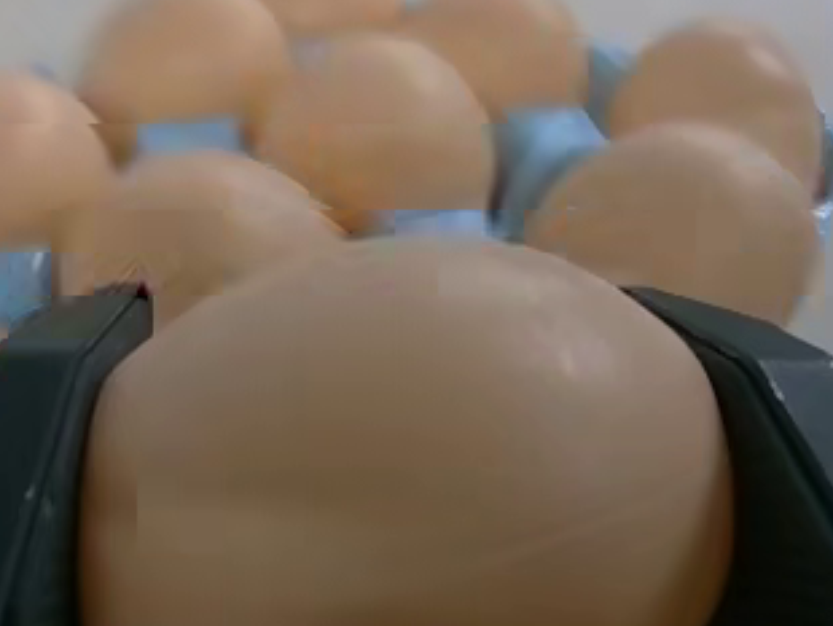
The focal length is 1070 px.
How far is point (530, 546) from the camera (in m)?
0.066
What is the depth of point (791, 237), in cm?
15.5
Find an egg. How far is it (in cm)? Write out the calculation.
Position in the image: (407, 487)
Endpoints: (81, 527), (729, 527)
Apparent size = 729 − 81 = 648 px
Real size ≈ 4.4 cm
Distance = focal length × real size ÷ apparent size = 1070 × 4.4 ÷ 648 = 7.3 cm
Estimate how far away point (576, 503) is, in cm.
6.7
